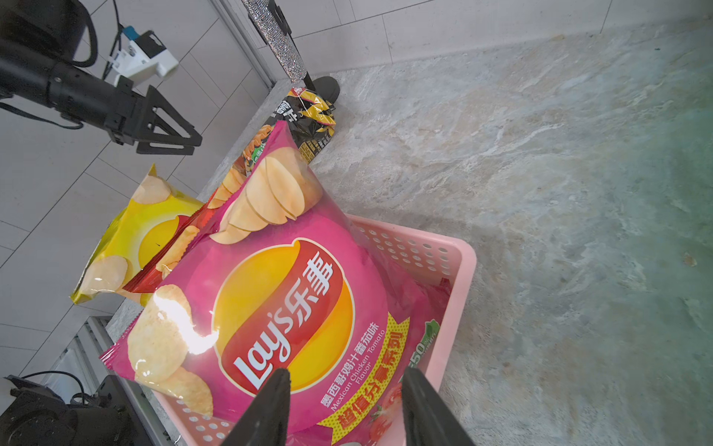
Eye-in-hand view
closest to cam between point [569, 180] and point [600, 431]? point [600, 431]
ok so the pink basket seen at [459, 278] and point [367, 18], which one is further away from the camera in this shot point [367, 18]
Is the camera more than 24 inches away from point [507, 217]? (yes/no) no
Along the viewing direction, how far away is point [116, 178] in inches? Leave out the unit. 21.3
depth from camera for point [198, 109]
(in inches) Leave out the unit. 24.7
